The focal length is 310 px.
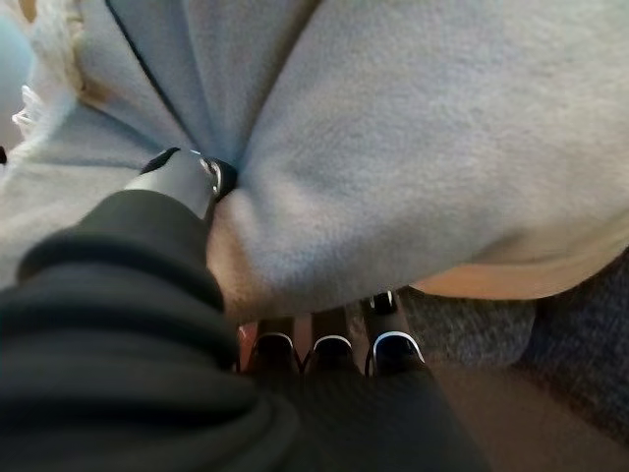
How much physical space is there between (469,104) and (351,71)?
0.087 ft

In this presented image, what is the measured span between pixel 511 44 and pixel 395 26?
2.4cm

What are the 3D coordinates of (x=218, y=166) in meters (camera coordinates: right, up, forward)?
(-0.021, 0.014, 0.087)

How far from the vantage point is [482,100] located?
67 mm

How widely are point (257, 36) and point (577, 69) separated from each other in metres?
0.070

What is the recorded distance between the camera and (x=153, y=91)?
0.297ft

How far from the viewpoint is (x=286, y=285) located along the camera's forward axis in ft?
0.241

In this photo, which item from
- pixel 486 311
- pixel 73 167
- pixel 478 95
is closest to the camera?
pixel 478 95

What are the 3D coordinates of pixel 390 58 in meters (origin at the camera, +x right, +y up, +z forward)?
(0.021, 0.034, 0.068)

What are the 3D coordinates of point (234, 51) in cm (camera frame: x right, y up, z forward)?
(-1.5, 4.2, 8.0)

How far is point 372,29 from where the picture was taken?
0.067 meters

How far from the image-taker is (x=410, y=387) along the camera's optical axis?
87mm

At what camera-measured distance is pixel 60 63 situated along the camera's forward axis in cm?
8.9

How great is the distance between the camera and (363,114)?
7.0 cm

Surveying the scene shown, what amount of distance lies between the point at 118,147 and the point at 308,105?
2.45 inches

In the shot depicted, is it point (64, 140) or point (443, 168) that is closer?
point (443, 168)

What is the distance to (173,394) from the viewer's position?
48 millimetres

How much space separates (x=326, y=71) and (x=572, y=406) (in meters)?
0.298

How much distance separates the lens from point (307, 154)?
0.249 feet

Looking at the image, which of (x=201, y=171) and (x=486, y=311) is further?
(x=486, y=311)

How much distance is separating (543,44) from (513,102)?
1.2cm

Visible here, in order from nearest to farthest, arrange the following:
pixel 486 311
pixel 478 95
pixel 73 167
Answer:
pixel 478 95
pixel 73 167
pixel 486 311
